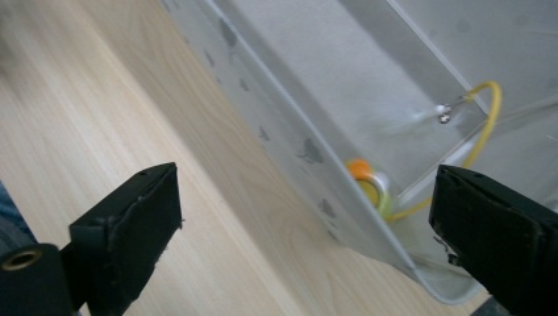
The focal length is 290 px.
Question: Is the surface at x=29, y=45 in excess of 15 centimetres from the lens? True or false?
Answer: True.

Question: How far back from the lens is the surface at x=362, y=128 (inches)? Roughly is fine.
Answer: ~15 inches.

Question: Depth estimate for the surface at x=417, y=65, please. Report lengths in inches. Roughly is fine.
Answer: ~15 inches.

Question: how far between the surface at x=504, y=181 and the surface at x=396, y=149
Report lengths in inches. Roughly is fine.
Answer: ~6 inches.

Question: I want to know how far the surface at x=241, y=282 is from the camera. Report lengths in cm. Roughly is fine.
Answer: ~34 centimetres.

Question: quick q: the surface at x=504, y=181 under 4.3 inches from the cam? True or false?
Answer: False.

